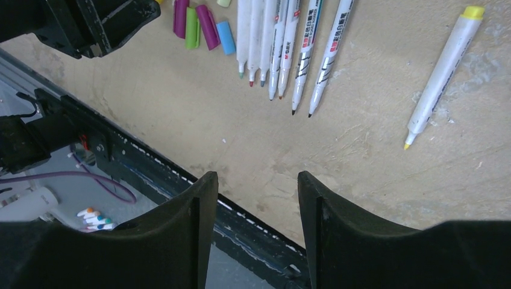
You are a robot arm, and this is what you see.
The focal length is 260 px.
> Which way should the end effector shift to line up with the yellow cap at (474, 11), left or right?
Right
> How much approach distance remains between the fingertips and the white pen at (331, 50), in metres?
0.115 m
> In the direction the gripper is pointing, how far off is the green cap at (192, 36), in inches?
7.1 in
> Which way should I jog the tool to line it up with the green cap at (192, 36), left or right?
Left
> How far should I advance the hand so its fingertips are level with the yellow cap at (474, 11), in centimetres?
8.7 cm
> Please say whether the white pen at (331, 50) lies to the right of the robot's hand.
Yep
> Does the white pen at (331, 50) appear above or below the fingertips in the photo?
Above
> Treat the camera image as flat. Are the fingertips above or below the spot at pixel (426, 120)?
Below
